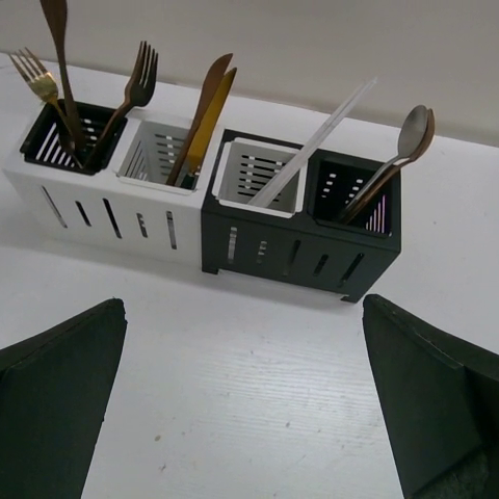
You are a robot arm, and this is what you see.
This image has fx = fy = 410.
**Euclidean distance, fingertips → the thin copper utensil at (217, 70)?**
0.305 m from the fingertips.

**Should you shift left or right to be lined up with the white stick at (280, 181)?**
Right, as far as I can tell.

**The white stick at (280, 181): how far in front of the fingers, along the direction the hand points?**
Roughly 0.241 m.

